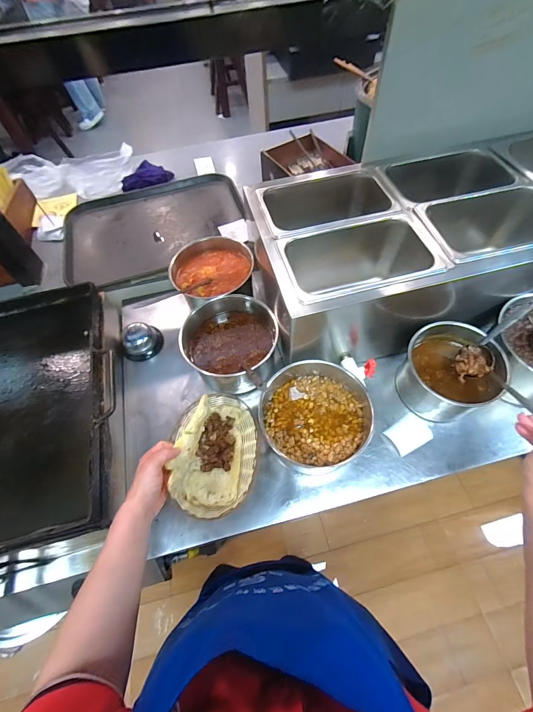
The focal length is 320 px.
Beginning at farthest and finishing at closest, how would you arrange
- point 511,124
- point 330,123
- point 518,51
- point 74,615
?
point 511,124 > point 518,51 > point 330,123 > point 74,615

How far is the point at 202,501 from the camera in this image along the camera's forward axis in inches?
21.31

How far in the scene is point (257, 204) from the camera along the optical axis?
2.082 feet

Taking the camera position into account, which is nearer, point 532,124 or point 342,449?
point 342,449

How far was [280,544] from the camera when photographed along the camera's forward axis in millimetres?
1195

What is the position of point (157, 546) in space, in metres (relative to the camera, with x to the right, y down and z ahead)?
(-0.180, 0.314, 0.534)

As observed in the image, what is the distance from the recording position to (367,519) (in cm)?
119.9

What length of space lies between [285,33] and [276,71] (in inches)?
4.87

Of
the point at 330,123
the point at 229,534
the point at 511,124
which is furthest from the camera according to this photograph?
the point at 511,124

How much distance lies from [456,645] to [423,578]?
0.568ft

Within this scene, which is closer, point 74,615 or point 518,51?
point 74,615

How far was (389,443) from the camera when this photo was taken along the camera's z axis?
61.8cm

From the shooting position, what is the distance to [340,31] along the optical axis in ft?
3.807

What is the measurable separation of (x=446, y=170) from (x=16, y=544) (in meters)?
1.220

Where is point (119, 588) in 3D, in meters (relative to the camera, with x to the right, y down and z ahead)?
(-0.173, 0.273, 0.380)

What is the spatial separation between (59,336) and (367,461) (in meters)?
0.719

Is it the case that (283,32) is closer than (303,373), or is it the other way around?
(303,373)

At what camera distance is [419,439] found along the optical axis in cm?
61.5

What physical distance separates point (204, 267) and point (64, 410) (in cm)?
41.1

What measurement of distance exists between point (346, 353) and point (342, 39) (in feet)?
4.089

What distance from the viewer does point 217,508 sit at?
0.537 meters

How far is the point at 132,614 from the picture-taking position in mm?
378

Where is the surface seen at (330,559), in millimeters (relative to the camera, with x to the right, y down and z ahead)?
(232, 732, 1167)
